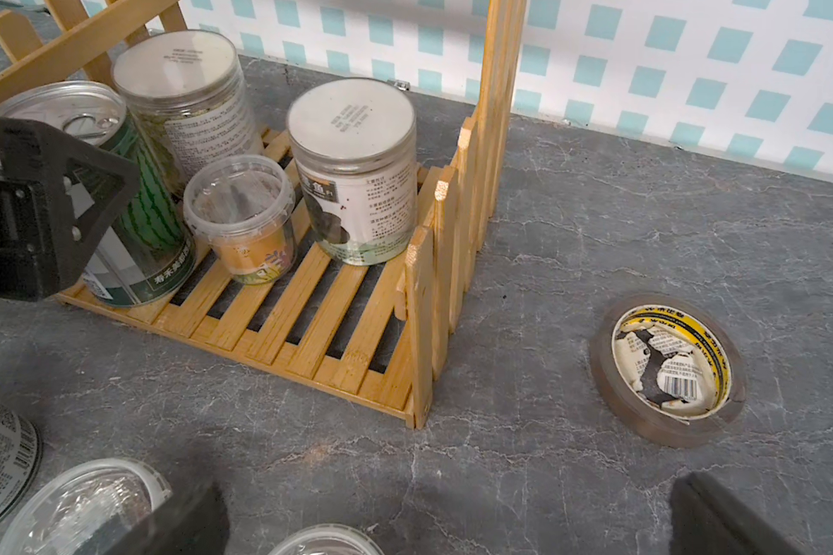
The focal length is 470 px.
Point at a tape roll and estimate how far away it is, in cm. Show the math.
Position in the image: (637, 312)
Edge pixels: (637, 433), (699, 309)
Size in the image = √((699 - 637)² + (433 - 309)²) = 139 px
True size ≈ 10.2 cm
Distance from the camera = focal length × true size / size in the image = 470 × 10.2 / 139 = 34.5 cm
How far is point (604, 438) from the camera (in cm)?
31.4
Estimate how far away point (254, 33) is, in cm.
60.6
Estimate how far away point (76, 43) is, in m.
0.322
